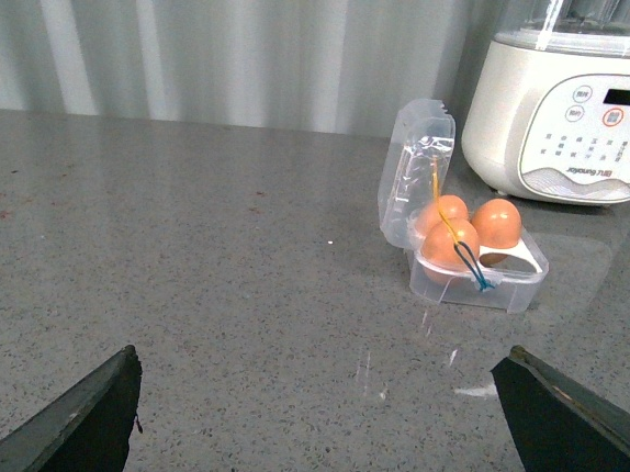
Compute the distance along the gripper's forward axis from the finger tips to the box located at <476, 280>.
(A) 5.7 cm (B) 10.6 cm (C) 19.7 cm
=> C
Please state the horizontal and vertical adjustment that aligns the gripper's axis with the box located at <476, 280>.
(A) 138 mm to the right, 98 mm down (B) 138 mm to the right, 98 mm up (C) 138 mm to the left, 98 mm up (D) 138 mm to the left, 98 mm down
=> A
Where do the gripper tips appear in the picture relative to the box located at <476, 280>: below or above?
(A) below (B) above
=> A
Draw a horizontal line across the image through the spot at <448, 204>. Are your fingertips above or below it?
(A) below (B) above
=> A
